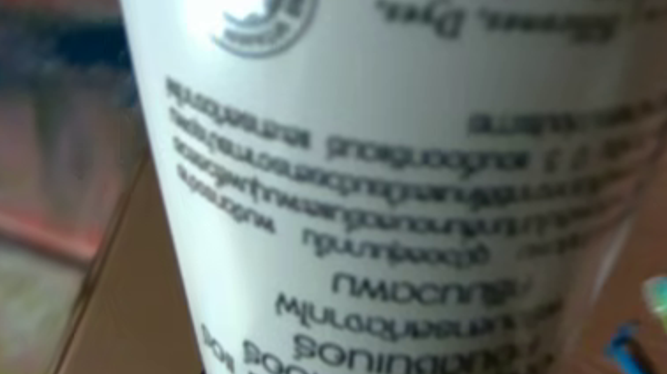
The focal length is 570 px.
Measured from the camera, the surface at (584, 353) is 23.9 in away.
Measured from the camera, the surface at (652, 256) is 21.9 in away.
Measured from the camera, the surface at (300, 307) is 2.2 in away.
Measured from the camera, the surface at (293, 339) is 2.3 in away.
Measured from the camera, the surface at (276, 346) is 2.3 in away.
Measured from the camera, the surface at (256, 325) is 2.3 in away.
